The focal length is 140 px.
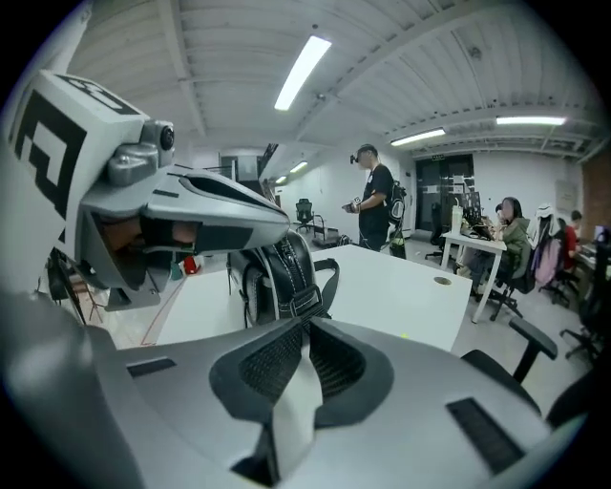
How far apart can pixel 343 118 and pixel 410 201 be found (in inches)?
123.36

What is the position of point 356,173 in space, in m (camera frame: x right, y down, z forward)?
(1.207, -1.747, 3.024)

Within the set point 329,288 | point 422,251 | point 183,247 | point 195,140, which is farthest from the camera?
point 422,251

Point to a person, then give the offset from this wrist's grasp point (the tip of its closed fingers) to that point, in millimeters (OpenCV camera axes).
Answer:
[374,205], offset (636, -435, 1086)

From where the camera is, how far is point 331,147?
335.2cm

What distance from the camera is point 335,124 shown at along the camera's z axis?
8.104ft

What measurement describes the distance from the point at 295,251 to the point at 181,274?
3.073 meters

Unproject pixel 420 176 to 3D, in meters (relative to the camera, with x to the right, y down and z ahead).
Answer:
(3.656, -2.279, 3.539)

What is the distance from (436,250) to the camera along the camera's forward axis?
2.675 metres

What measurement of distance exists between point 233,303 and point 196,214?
31.2 cm

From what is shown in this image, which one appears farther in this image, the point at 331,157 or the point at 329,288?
the point at 331,157

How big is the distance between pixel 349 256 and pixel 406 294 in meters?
0.321

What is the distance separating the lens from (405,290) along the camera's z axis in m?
0.327

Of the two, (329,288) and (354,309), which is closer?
(354,309)

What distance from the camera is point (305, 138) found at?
9.787 ft

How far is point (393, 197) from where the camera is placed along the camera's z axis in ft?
3.778

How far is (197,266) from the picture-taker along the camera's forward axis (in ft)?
8.393

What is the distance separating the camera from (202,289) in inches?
14.66

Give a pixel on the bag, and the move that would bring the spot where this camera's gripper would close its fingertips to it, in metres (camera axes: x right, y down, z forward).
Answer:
(283, 272), offset (-0.014, -0.029, 0.032)
